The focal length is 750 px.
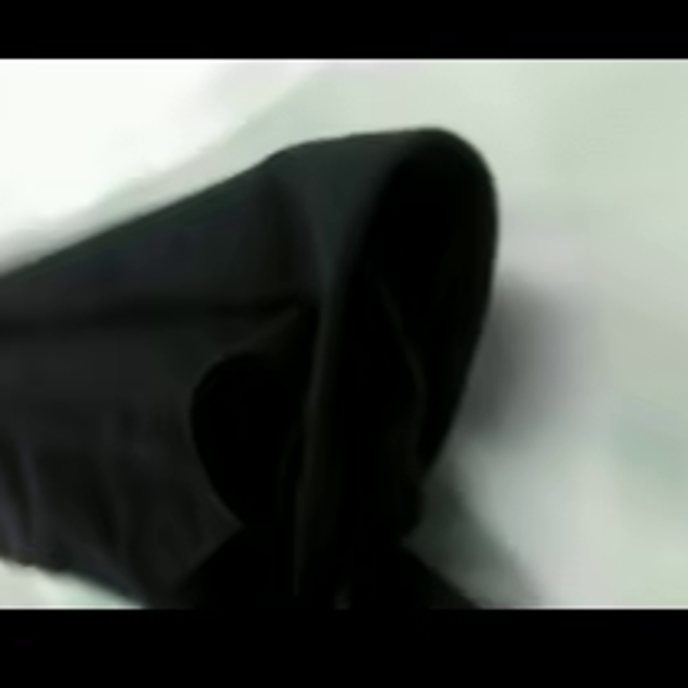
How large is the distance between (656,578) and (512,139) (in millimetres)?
99

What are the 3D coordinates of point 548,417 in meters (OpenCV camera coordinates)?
(0.046, 0.017, 0.171)

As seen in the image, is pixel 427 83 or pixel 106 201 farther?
pixel 106 201

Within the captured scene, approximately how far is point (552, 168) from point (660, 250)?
0.085 feet

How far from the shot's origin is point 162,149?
0.749 ft

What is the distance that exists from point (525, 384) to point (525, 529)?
38mm

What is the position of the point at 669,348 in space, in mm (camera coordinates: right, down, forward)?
(62, 1, 148)

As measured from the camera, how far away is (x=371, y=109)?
17.5cm

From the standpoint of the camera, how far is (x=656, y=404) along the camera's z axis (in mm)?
153

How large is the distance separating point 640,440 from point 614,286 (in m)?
0.033

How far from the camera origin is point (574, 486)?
17.2 centimetres

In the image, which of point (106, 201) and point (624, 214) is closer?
point (624, 214)

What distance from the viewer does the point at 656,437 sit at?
0.156 m

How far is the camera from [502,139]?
0.513 feet

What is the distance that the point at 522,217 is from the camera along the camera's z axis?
16.0 cm

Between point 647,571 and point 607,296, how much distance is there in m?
0.063

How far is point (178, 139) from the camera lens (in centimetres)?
22.2

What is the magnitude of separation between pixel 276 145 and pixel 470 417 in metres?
0.086

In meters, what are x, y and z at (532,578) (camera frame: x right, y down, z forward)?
(0.047, 0.059, 0.188)

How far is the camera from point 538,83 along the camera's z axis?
0.148 metres

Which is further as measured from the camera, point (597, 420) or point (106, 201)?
point (106, 201)
